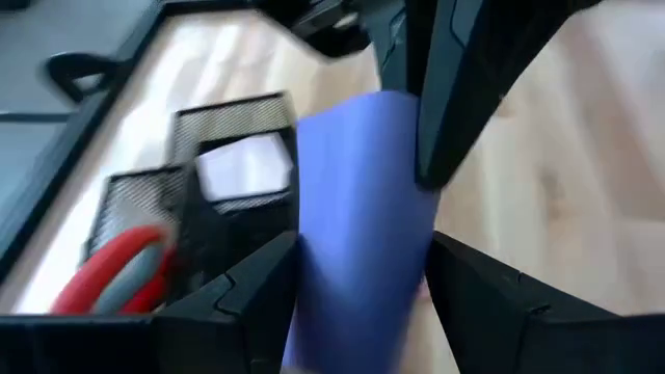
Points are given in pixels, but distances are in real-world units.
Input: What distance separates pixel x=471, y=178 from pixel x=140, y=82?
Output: 15.8 inches.
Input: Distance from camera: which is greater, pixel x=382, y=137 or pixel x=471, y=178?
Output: Pixel x=471, y=178.
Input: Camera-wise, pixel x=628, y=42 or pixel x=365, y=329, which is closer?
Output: Pixel x=365, y=329.
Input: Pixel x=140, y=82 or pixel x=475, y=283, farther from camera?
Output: Pixel x=140, y=82.
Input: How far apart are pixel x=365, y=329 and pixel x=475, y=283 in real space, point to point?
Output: 1.1 inches.
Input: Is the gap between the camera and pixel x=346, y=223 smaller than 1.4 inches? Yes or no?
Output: No.
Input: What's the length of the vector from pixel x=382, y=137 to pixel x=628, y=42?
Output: 16.2 inches.
